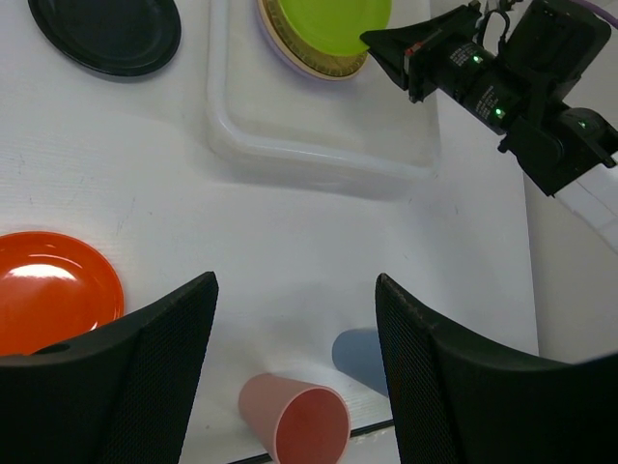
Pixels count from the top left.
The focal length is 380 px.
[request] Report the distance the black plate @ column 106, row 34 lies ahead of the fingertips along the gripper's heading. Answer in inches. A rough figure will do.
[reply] 14
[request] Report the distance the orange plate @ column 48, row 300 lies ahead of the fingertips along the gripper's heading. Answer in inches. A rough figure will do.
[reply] 4
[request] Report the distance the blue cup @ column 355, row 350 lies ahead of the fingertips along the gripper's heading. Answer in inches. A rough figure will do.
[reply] 4
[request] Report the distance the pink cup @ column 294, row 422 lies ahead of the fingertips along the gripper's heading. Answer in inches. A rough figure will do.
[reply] 1
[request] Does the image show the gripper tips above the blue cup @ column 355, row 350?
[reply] yes
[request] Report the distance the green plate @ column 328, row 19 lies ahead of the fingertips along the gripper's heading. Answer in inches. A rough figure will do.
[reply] 17
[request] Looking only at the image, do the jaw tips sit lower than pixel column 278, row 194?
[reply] yes
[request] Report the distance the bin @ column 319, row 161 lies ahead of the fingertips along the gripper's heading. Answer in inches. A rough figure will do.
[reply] 9
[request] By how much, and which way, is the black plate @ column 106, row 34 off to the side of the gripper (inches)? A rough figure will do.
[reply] 9 to the left
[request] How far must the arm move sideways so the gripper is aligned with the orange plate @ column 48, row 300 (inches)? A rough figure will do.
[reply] 10 to the left
